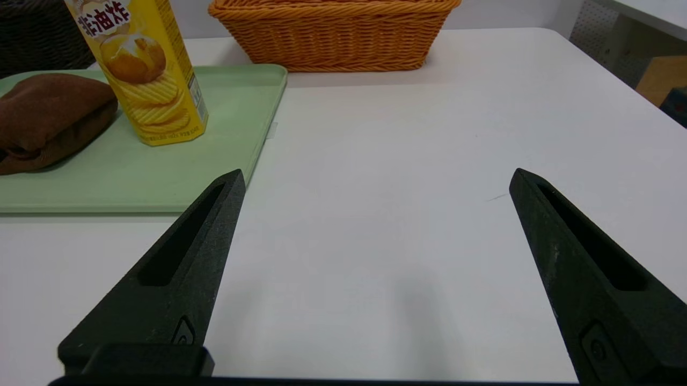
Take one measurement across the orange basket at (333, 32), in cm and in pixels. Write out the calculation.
Actual size ≈ 24.5 cm
Opposite edges: (232, 36), (436, 36)
Apparent size = 436 - 232 = 204 px
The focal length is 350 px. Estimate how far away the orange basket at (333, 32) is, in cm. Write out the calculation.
Depth = focal length × actual size / apparent size = 350 × 24.5 / 204 = 42.0 cm
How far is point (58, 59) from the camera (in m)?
0.47
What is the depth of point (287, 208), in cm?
27.0
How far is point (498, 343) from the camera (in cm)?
18.4
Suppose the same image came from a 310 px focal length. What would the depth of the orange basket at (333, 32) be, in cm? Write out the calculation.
Depth = focal length × actual size / apparent size = 310 × 24.5 / 204 = 37.2 cm
